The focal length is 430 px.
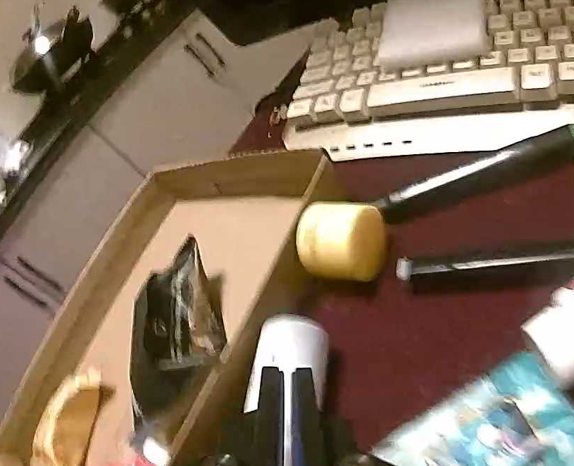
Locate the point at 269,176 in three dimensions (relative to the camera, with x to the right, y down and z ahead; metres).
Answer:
(-0.013, -0.041, 0.312)

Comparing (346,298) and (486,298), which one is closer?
(486,298)

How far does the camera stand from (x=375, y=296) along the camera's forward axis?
22.5 centimetres

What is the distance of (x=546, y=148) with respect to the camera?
20.0cm

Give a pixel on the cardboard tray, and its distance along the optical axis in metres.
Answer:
[218, 388], 0.200 metres

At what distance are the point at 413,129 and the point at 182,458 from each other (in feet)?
0.796

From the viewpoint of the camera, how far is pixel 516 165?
0.211 m

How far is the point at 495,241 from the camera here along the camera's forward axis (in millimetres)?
202

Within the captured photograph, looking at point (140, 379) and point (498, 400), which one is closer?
point (498, 400)

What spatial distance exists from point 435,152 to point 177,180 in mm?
228

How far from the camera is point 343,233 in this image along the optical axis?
21.3 centimetres

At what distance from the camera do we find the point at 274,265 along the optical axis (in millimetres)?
227

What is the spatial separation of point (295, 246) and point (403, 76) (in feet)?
0.489

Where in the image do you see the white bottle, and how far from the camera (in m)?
[289, 352], 0.193 m

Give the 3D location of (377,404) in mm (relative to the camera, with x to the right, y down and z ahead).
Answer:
(42, 78, 186)

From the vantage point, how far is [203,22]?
1.170 metres

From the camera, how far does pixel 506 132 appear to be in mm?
232

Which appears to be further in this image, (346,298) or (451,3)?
(451,3)

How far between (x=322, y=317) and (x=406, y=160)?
0.384 ft
